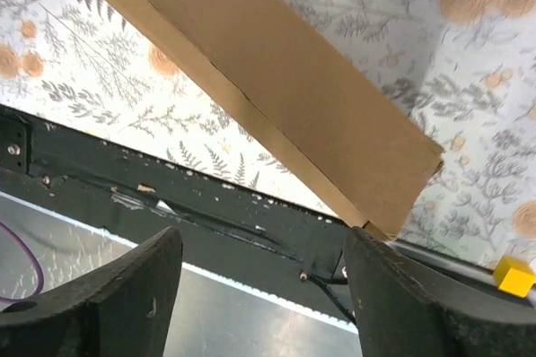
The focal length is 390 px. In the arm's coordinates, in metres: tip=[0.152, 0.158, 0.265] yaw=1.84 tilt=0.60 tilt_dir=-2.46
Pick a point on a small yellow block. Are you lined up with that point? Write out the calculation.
Small yellow block: at (515, 278)
Spot straight below the gripper: (332, 119)
Offset right in the image ~ 0.184 m
Offset up in the image ~ -0.141 m
Image right, in the arm's axes = (cos(yaw), sin(yaw)) = (cos(1.84), sin(1.84)) = (-0.266, 0.964)
Image up, in the arm's axes = (-sin(yaw), cos(yaw)) = (-0.964, -0.266)
Move = offset right * image right + offset up * image up = 0.184 * (-0.266, 0.964) + (-0.141) * (-0.964, -0.266) = (0.087, 0.215) m
Goal = tip + move = (0.152, 0.158) + (0.087, 0.215) = (0.239, 0.373) m
Distance to move = sqrt(0.087**2 + 0.215**2) = 0.232 m
Lined up (within 0.02 m)? 0.232 >= 0.02, so no
